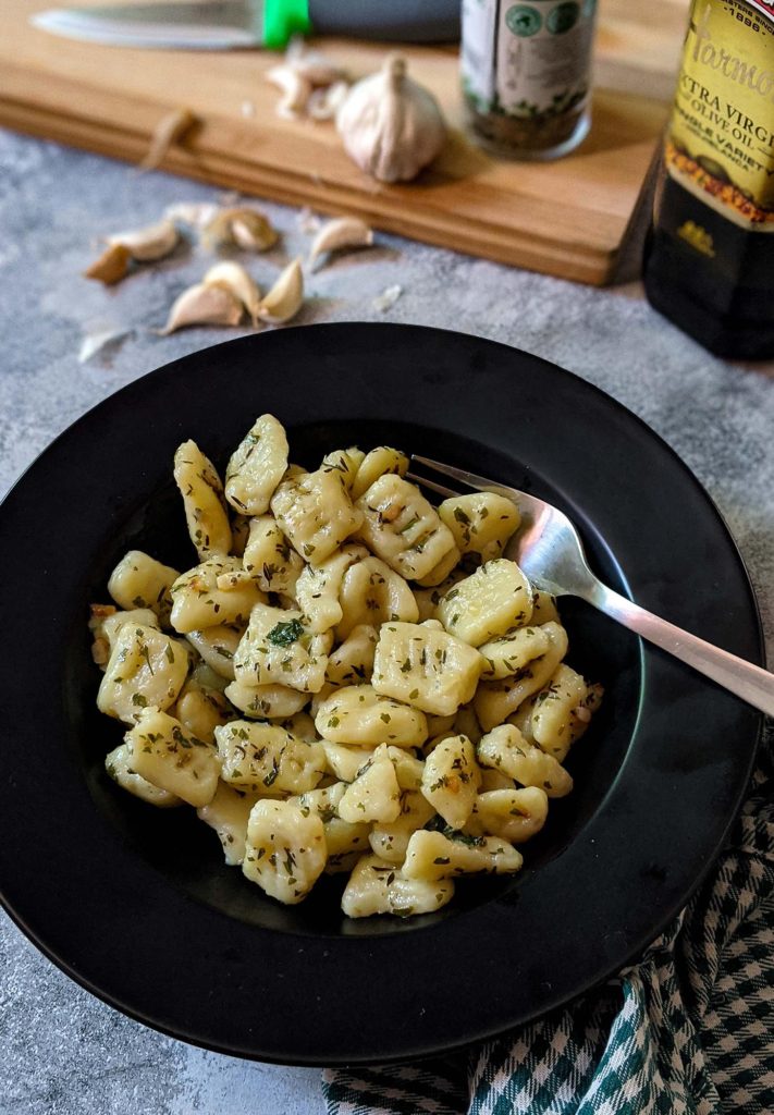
The camera sees the fork tine at (x=458, y=474) at a depth of 55 cm.
Looking at the point at (x=710, y=779) and the point at (x=724, y=161), what sits nearer the lens is the point at (x=710, y=779).
Taking depth into account, the gnocchi piece at (x=201, y=501) and the fork tine at (x=458, y=474) are 9 cm apart.
